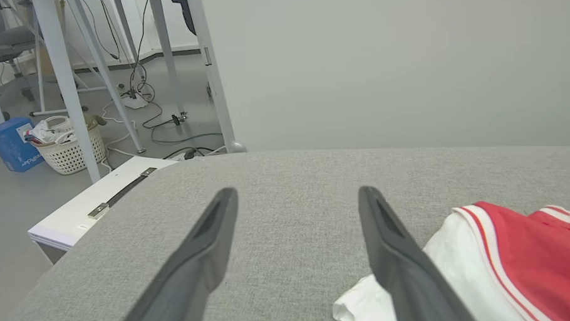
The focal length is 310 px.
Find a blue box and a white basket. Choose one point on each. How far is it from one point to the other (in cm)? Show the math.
Blue box: pixel (19, 154), depth ~ 126.8 cm
White basket: pixel (61, 154), depth ~ 117.0 cm
Offset across the image ~ 26.3 cm
Depth offset = 126.8 - 117.0 = 9.8 cm
Distance = sqrt(offset across the image**2 + depth offset**2) = sqrt(26.3**2 + 9.8**2) = 28.1 cm
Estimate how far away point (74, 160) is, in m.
1.20
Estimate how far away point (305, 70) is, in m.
0.58
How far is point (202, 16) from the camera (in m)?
0.56
